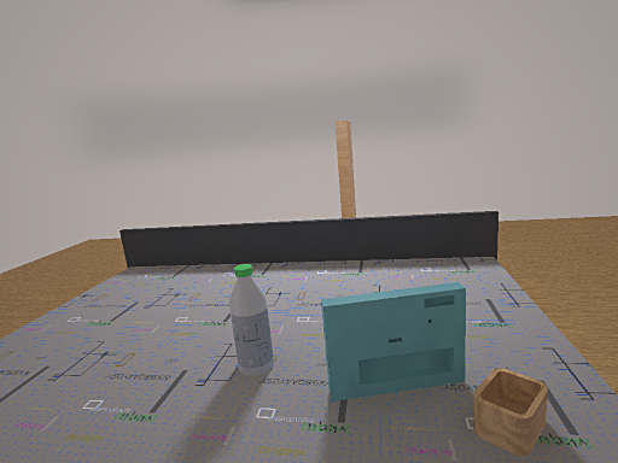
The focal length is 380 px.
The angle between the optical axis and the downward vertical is 76 deg.
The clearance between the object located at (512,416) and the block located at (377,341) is 2.1 inches.
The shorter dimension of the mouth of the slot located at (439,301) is 0.6 inches.
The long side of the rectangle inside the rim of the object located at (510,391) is 3.0 inches.
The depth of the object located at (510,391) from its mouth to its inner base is 1.8 inches.
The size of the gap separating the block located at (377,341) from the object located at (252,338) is 4.9 inches.
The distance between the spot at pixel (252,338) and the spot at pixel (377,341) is 8.5 inches.
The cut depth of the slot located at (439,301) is 0.5 inches.
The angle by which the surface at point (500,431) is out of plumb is 0 deg.
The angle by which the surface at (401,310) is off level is 90 deg.
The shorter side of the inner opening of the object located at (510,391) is 2.2 inches.
